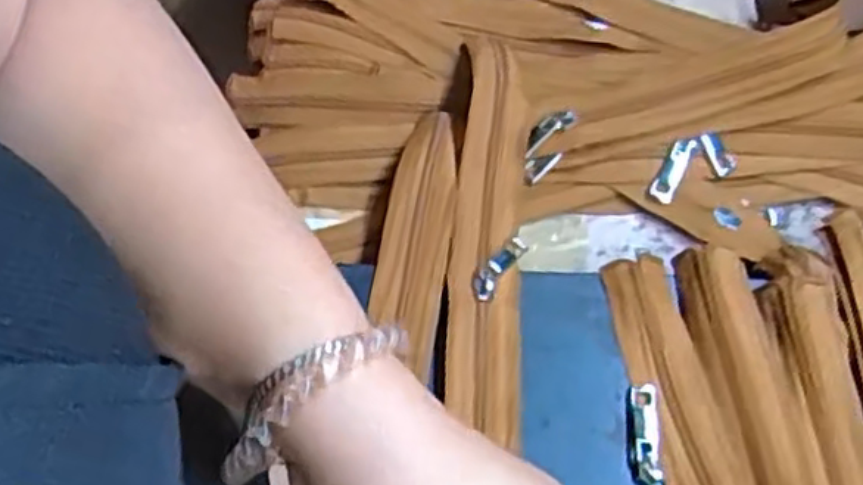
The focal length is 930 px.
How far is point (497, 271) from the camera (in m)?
0.409
